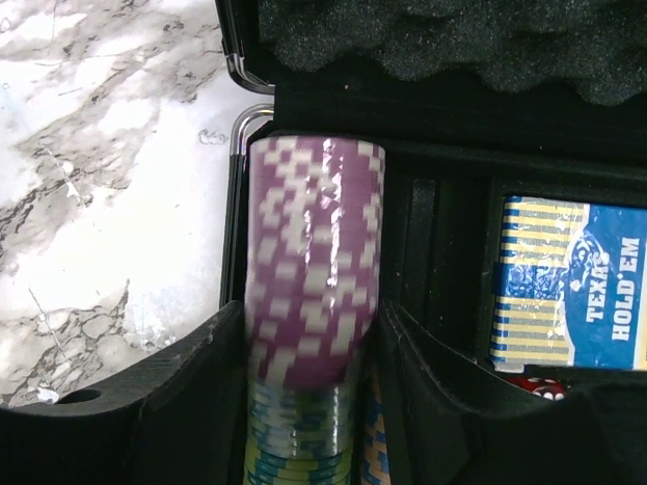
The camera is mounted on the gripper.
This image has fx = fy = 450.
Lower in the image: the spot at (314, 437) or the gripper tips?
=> In the image, the spot at (314, 437) appears lower than the gripper tips.
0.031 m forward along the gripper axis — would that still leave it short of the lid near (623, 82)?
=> Yes
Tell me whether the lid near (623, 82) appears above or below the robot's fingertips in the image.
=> In the image, the lid near (623, 82) is above the robot's fingertips.
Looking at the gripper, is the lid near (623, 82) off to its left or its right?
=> My answer: right.
